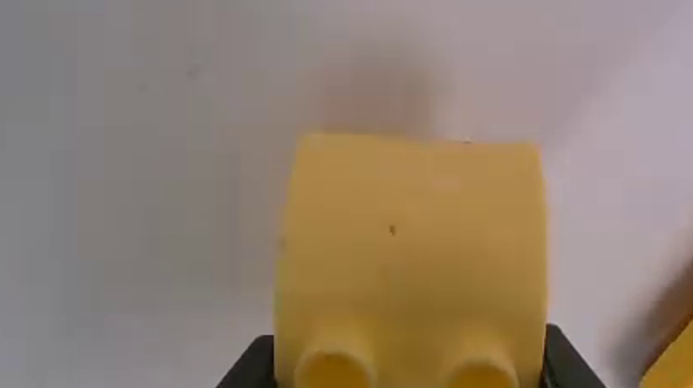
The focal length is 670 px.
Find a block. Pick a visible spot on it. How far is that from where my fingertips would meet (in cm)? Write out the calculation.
Where the fingertips would meet: pixel (396, 371), depth: about 9.5 cm
Block: pixel (409, 276), depth: about 8.0 cm
Ahead = object depth - fingertip depth = 8.0 - 9.5 = -1.5 cm
Right of the fingertips: about 0.2 cm
Down from the fingertips: about -1.7 cm
Distance = sqrt(ahead^2 + right^2 + down^2) = sqrt((-1.5)^2 + 0.2^2 + (-1.7)^2) = 2.3 cm
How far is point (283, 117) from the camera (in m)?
0.10
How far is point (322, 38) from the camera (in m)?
0.10
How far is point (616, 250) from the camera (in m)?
0.14
